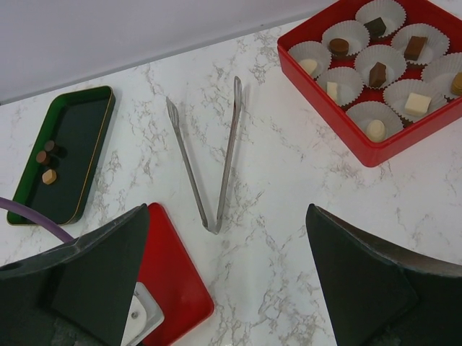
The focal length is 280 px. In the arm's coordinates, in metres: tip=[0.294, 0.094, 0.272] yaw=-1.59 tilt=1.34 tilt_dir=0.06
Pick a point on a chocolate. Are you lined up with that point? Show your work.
Chocolate: pixel (416, 45)
Where the gripper would land, going straight down: (292, 271)
Error right in the image ≈ 0.221 m
Error up in the image ≈ 0.308 m
Image right, in the arm's axes = (cos(yaw), sin(yaw)) = (cos(-1.59), sin(-1.59)) = (-0.019, -1.000)
Image up, in the arm's axes = (-sin(yaw), cos(yaw)) = (1.000, -0.019)
Move = error right × image right + error up × image up = 0.221 × (-0.019, -1.000) + 0.308 × (1.000, -0.019) = (0.304, -0.227) m
Goal = tip + move = (0.294, 0.094) + (0.304, -0.227) = (0.598, -0.133) m
Distance to move = √(0.304² + (-0.227)²) = 0.379 m
Lined up (within 0.02 m)? 0.379 ≥ 0.02, so no
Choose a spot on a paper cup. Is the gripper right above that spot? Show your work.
Paper cup: pixel (379, 53)
Where the gripper would land, going straight down: (292, 271)
Error right in the image ≈ 0.168 m
Error up in the image ≈ 0.302 m
Image right, in the arm's axes = (cos(yaw), sin(yaw)) = (cos(-1.59), sin(-1.59)) = (-0.019, -1.000)
Image up, in the arm's axes = (-sin(yaw), cos(yaw)) = (1.000, -0.019)
Move = error right × image right + error up × image up = 0.168 × (-0.019, -1.000) + 0.302 × (1.000, -0.019) = (0.299, -0.174) m
Goal = tip + move = (0.294, 0.094) + (0.299, -0.174) = (0.593, -0.080) m
Distance to move = √(0.299² + (-0.174)²) = 0.346 m
Lined up (within 0.02 m)? 0.346 ≥ 0.02, so no
